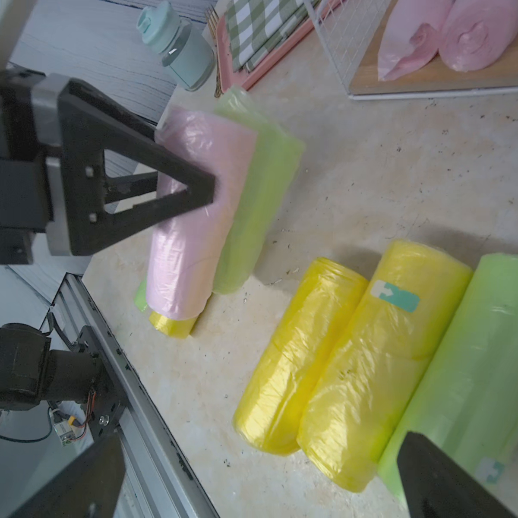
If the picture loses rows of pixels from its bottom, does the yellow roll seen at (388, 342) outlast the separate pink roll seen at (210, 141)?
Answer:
No.
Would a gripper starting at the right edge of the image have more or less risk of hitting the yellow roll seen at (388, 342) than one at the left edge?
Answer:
More.
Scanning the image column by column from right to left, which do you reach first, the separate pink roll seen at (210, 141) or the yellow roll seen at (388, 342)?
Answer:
The yellow roll.
